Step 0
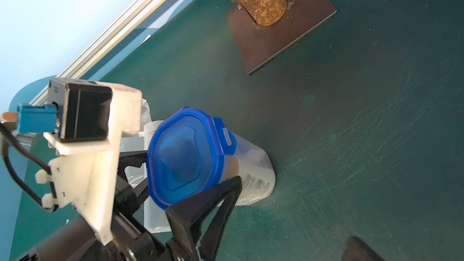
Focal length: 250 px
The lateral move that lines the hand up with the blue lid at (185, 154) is 3 centimeters left.
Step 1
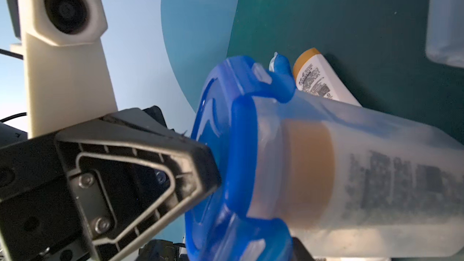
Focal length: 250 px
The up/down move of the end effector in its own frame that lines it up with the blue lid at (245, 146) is 4 centimeters up.
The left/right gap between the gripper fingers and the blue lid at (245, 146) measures 1 centimeter right.
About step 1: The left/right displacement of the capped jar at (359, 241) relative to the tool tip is 6 centimeters right.
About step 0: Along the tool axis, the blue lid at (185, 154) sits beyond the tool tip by 12 centimeters.
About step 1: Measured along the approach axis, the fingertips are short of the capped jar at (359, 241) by 1 centimeter.
